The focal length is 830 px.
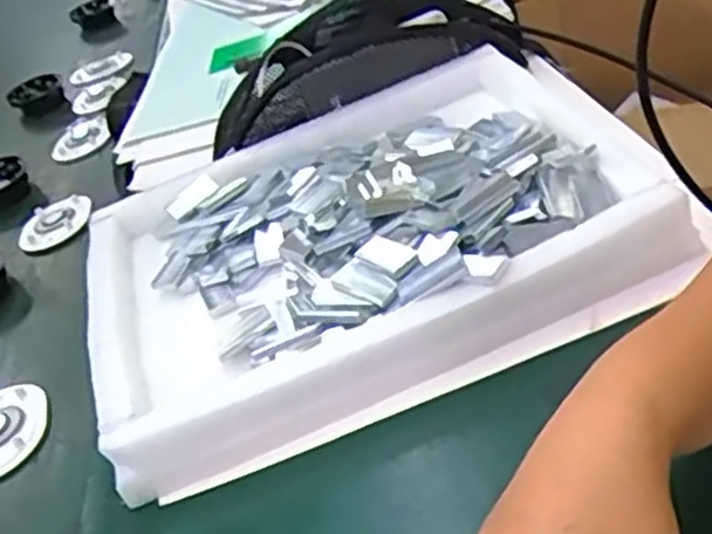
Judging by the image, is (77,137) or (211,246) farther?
(77,137)

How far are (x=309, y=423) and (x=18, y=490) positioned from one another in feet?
0.65

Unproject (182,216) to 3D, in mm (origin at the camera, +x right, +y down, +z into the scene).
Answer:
(-134, -39, 639)

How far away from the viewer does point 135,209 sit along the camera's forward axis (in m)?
0.66

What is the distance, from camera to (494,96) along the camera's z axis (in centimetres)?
66.3

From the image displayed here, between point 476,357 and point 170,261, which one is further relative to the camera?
point 170,261

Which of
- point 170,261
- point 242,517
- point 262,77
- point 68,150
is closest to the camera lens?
point 242,517

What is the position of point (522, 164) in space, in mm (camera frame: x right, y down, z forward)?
(105, -64, 520)

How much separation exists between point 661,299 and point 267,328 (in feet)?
0.76

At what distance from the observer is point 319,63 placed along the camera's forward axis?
26.01 inches

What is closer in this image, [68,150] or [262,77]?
[262,77]

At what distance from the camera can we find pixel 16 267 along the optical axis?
2.415ft

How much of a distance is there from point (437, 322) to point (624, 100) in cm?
115.5

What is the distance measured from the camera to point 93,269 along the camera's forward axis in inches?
23.86

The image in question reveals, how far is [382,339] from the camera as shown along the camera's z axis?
1.482ft

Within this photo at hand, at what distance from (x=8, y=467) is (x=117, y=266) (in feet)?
0.53

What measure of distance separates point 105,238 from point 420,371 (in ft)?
0.95

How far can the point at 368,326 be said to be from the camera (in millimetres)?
461

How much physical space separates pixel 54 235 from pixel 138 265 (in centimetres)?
18.7

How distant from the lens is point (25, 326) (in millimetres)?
666

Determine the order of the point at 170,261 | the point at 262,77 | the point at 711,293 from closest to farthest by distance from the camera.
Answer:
the point at 711,293
the point at 170,261
the point at 262,77

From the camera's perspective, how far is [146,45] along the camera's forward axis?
3.755 ft

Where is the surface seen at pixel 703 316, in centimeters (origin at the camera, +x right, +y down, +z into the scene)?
(14.5, 2.1, 34.4)
